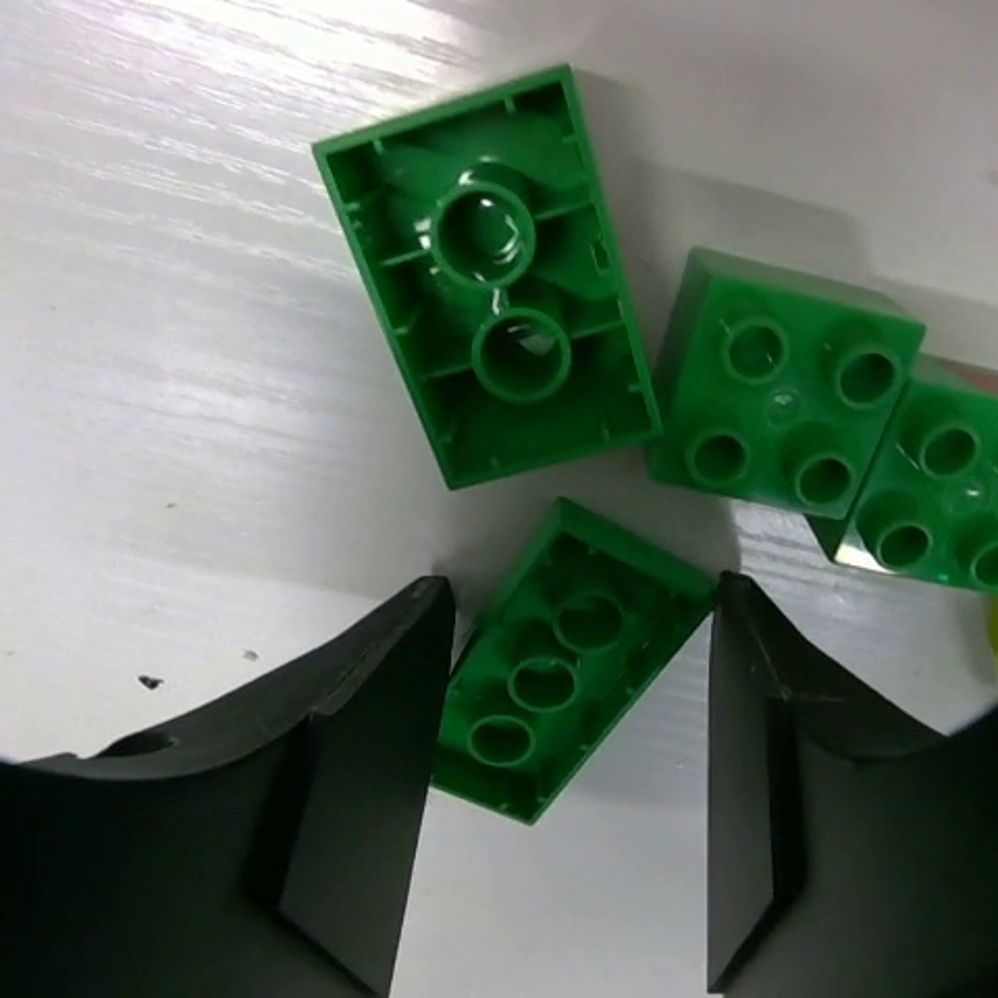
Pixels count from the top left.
What's the actual width across the small green brick at (595, 608)? Answer: 30 mm
how far is the small green brick at (595, 608) from the dark green lego at (470, 208) in real life Answer: 67 mm
